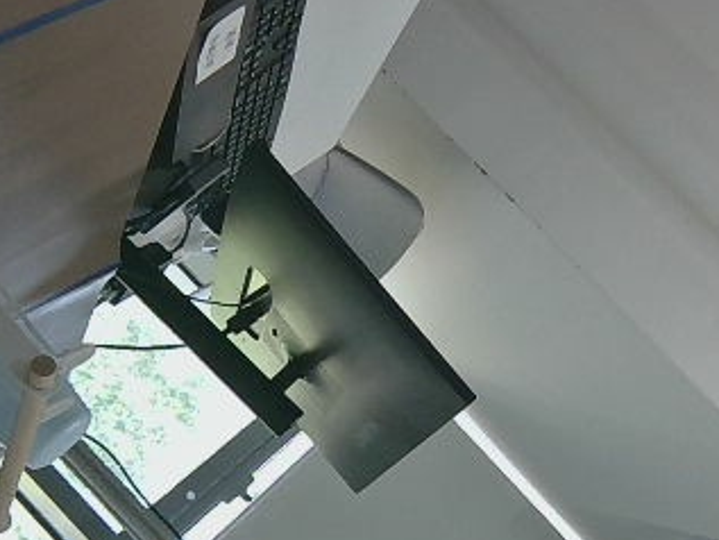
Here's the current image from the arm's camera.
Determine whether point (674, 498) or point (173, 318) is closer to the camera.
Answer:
point (173, 318)
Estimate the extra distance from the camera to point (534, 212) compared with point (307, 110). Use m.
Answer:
0.81 meters
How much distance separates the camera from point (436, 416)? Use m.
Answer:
1.01 meters
